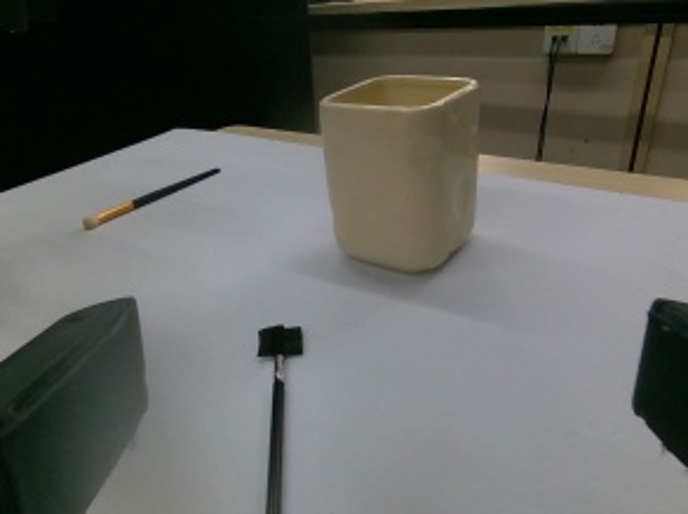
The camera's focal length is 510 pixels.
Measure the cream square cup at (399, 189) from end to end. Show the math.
Real size ≈ 13.6 cm
Edges: (399, 76), (399, 268)
Size in the image = 268 - 76 = 192 px
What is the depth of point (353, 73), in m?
1.720
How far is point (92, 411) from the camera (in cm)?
7.1
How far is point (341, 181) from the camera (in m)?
0.328
